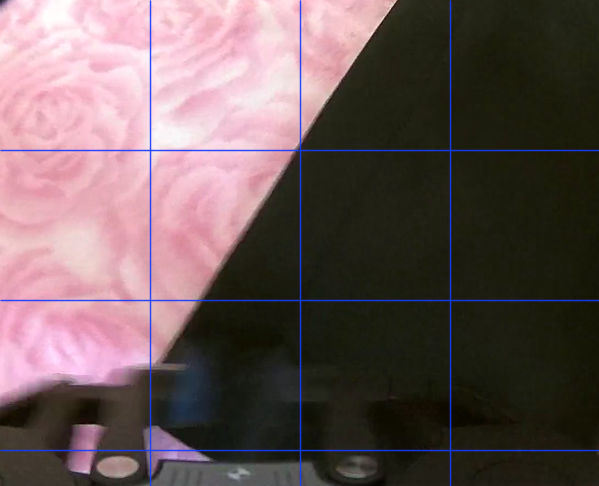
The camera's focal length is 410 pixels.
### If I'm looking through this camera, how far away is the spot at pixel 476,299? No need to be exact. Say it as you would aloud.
seven inches

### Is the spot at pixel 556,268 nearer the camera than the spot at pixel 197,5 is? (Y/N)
Y

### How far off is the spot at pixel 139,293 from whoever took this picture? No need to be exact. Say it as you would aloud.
seven inches

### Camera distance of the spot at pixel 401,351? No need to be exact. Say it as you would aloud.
six inches

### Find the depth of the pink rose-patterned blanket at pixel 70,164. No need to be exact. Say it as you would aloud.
seven inches

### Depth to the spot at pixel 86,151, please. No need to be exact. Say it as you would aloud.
seven inches

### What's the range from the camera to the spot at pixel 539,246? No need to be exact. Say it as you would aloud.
seven inches

